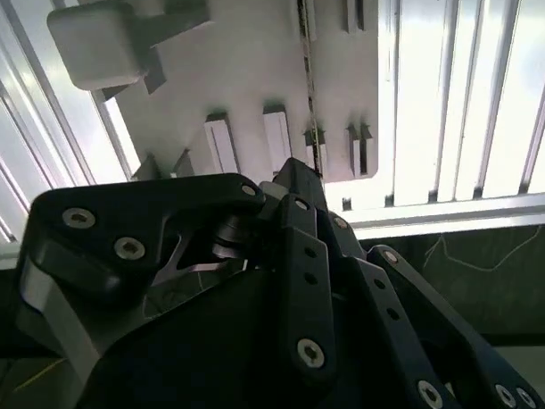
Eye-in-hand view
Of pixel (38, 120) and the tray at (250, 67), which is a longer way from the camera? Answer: Pixel (38, 120)
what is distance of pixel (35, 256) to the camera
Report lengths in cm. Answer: 7.1 cm
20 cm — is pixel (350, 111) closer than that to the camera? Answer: No
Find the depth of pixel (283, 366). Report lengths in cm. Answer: 6.1 cm
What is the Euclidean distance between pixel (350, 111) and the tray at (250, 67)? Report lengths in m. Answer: 0.086 m
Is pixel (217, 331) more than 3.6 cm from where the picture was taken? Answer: Yes
